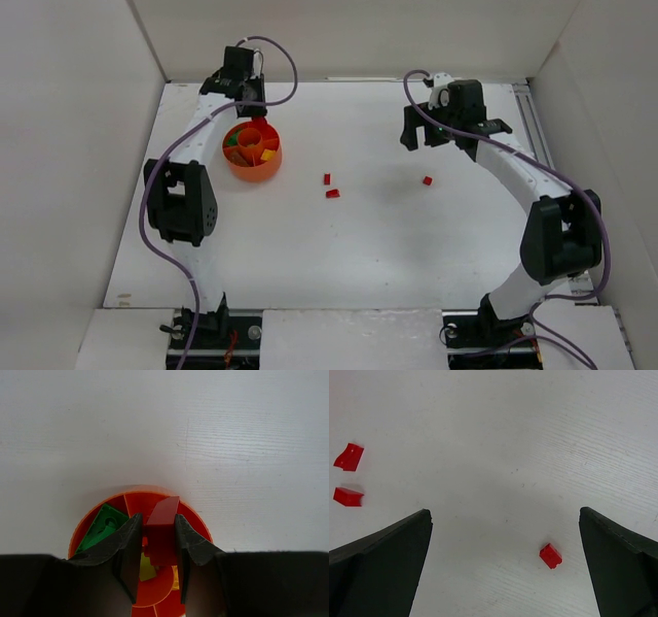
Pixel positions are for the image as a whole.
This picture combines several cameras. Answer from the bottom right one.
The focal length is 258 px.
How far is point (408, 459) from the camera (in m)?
0.31
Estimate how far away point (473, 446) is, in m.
0.30
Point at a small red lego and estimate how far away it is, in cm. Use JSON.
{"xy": [550, 554], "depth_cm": 27.3}
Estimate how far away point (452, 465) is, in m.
0.30
